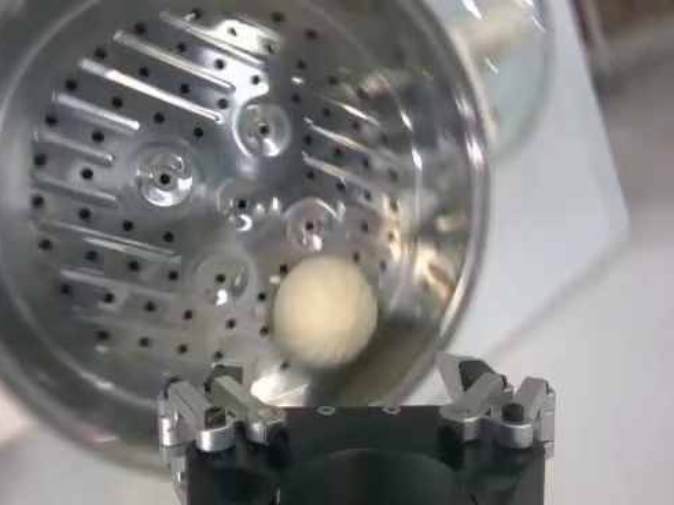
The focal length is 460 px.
Please give distance of the point at (593, 393) from the perforated tray at (161, 179).
around 0.502 m
Can you tell me whether the point at (284, 421) or the perforated tray at (161, 179) is closer to the camera?
the point at (284, 421)
The point at (420, 74) and the point at (216, 460): distance?
around 0.260 m
